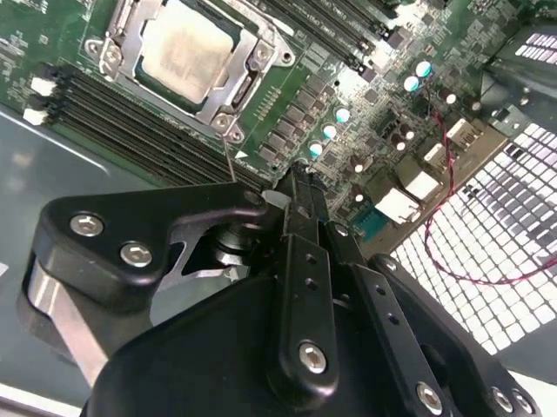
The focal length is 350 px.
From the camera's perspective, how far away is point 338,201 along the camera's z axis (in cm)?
24.2

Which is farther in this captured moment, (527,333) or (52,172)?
(52,172)

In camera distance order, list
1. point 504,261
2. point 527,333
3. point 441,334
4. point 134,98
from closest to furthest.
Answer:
point 441,334, point 527,333, point 504,261, point 134,98

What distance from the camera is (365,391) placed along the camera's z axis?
0.067 metres

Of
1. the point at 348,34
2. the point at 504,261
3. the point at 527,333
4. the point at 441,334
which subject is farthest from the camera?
the point at 348,34

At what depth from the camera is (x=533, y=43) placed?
168mm

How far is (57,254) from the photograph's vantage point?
6.5cm

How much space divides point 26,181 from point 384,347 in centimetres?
19.7

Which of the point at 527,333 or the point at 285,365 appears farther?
the point at 527,333

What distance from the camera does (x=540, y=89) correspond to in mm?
159

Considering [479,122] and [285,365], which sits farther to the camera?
[479,122]

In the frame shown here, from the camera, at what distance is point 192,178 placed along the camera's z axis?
233 mm

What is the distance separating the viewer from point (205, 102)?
0.658 ft

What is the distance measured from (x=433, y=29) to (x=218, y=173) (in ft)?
0.496

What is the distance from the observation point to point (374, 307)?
0.083m

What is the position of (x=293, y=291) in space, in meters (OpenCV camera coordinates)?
(0.004, 0.019, 0.077)

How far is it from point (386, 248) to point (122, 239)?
0.183 meters

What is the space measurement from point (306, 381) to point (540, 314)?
4.51 inches

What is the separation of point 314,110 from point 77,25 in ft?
0.459

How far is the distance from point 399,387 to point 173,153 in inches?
7.69

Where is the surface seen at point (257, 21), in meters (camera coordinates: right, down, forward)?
(-0.010, -0.099, 0.182)

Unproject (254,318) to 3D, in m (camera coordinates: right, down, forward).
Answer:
(-0.005, 0.024, 0.074)

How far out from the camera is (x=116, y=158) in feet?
0.746
